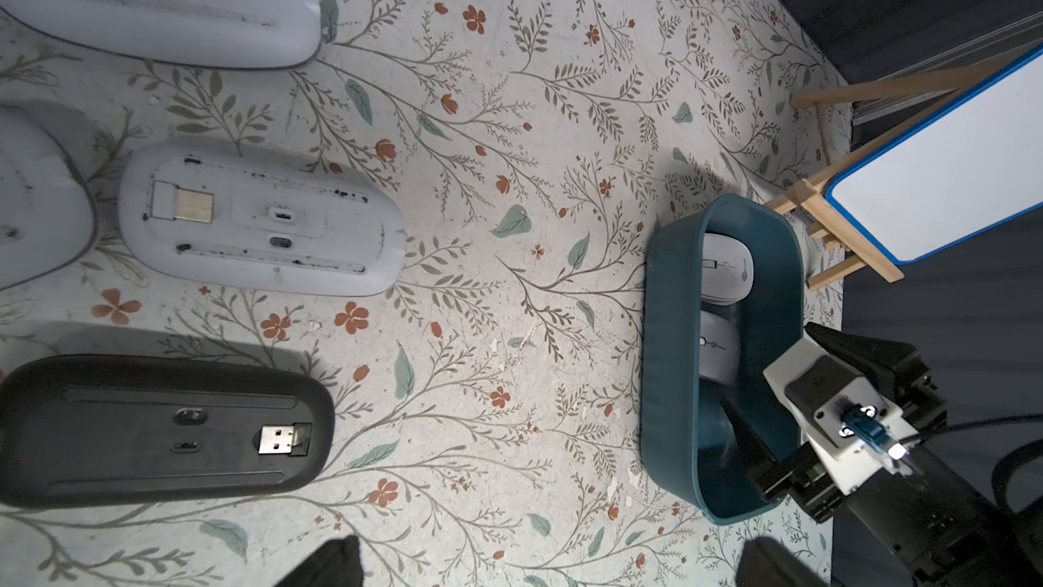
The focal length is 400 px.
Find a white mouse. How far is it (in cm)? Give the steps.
Location: (726, 274)
Endpoints: (727, 304), (728, 237)
Size in the image = sqrt((728 - 727)**2 + (304 - 237)**2) = 67 px
Actual size ~ 5.7 cm
Depth = focal length * actual size / size in the image = 400 * 5.7 / 67 = 34.0 cm
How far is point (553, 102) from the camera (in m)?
0.302
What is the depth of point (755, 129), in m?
0.460
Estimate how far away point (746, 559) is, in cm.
9.2
